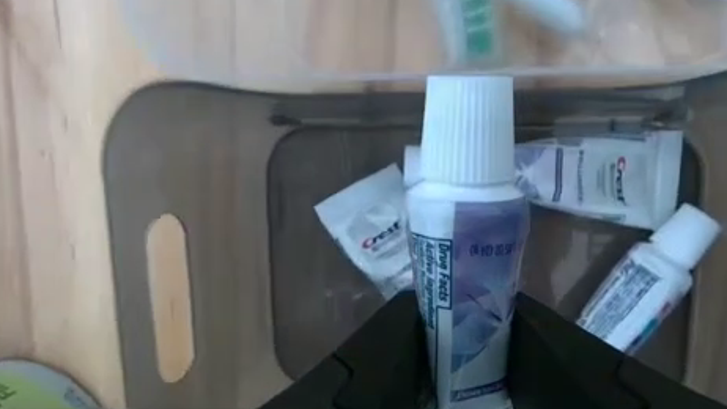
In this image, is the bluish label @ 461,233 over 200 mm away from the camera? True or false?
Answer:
false
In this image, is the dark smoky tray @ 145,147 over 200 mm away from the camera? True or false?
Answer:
true
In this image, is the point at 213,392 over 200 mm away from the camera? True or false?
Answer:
true
